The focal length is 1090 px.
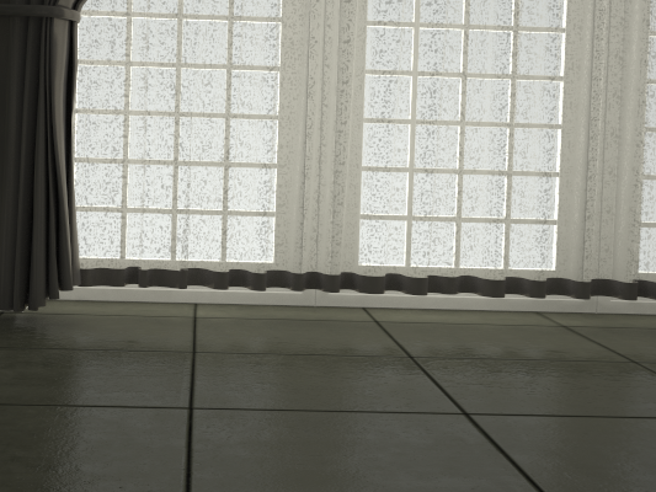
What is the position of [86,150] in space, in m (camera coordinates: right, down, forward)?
(-0.75, -0.30, 3.35)

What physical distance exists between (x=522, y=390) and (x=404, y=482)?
83 centimetres

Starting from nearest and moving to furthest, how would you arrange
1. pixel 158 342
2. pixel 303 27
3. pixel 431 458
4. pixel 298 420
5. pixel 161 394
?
pixel 431 458 → pixel 298 420 → pixel 161 394 → pixel 158 342 → pixel 303 27

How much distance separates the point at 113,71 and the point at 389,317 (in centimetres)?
121

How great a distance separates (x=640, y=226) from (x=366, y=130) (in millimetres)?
935

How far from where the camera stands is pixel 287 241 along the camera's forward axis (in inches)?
139

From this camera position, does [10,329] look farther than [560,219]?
No

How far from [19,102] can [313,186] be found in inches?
37.9

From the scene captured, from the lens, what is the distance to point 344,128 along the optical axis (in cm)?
344

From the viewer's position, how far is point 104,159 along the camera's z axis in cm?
339

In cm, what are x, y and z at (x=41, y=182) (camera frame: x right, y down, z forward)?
(-83, -18, 309)

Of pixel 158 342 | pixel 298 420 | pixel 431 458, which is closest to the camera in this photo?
pixel 431 458

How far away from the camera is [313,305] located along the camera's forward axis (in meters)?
3.82

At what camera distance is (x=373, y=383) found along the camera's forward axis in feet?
8.63

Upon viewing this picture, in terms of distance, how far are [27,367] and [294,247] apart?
1098mm

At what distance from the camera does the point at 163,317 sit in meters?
3.45

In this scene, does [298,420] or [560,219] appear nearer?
[298,420]

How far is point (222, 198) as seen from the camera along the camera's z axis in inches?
134

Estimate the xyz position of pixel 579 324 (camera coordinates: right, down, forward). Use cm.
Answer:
(83, 26, 369)

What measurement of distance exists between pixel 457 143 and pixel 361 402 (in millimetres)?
1330

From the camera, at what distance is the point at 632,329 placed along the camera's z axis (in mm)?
3631

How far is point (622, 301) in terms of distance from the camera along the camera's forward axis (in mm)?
3947

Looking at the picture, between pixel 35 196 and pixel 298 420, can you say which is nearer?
pixel 298 420
